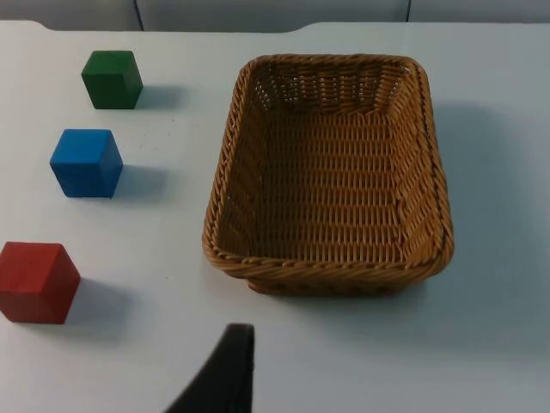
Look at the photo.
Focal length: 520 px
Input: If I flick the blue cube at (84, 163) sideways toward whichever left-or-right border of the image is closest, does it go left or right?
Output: Left
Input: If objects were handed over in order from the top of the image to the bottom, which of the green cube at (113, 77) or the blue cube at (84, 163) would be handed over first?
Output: The green cube
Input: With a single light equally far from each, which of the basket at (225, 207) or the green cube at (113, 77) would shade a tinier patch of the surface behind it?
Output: The green cube
